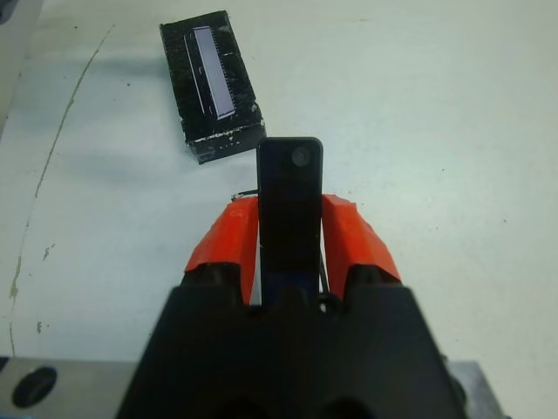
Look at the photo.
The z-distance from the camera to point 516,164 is 19 cm.
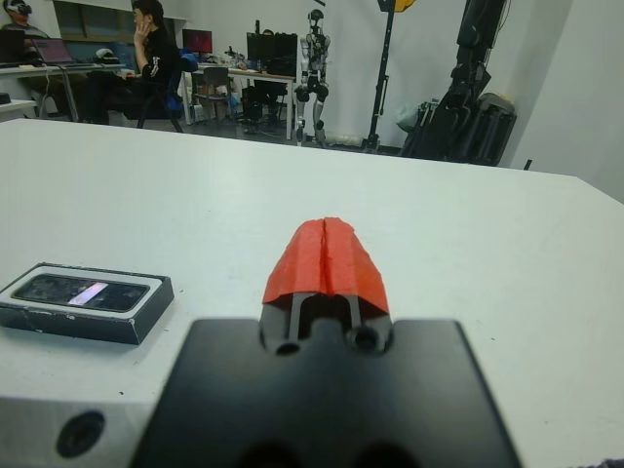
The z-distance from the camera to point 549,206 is 48 cm.
